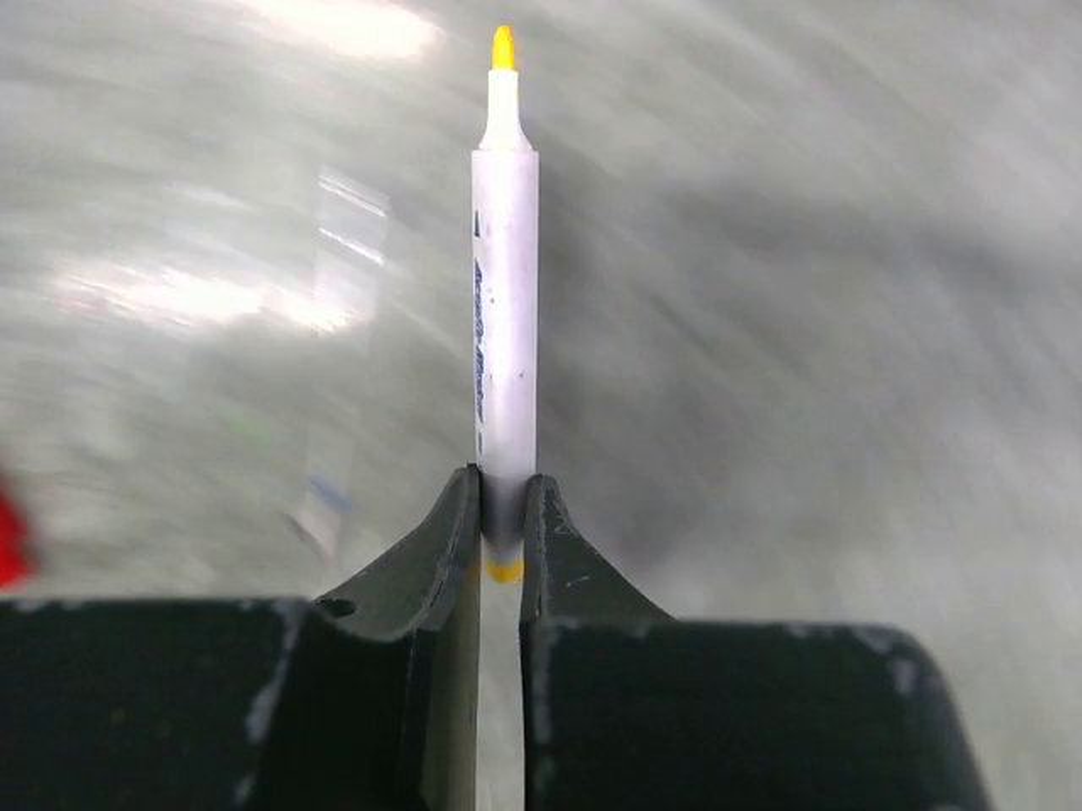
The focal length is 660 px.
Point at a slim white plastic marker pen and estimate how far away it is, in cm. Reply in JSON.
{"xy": [504, 159], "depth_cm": 11.7}
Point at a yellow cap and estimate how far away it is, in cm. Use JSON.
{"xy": [504, 63], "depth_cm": 11.7}
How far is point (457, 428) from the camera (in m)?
0.17
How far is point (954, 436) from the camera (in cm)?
18.2
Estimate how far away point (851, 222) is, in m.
0.16
